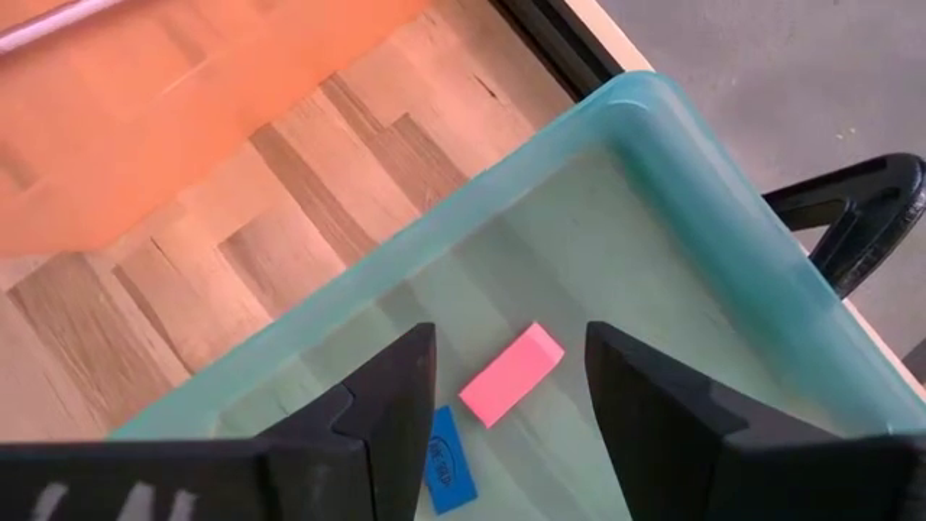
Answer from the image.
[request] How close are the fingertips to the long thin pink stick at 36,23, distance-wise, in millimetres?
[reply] 289 mm.
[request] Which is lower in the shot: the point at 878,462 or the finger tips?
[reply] The point at 878,462.
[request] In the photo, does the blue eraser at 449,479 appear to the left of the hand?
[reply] Yes.
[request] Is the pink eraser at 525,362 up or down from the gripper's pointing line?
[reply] Down.
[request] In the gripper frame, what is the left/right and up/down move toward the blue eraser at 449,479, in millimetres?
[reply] 21 mm to the left / 109 mm down.
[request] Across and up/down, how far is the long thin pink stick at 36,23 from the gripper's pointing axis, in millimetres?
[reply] 226 mm to the left / 85 mm up.
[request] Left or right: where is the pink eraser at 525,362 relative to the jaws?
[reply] Right.
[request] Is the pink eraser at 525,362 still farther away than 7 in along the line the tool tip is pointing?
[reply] No.
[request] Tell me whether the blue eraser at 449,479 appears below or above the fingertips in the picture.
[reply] Below.
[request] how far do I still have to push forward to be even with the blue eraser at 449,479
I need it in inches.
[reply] 2.6 in.
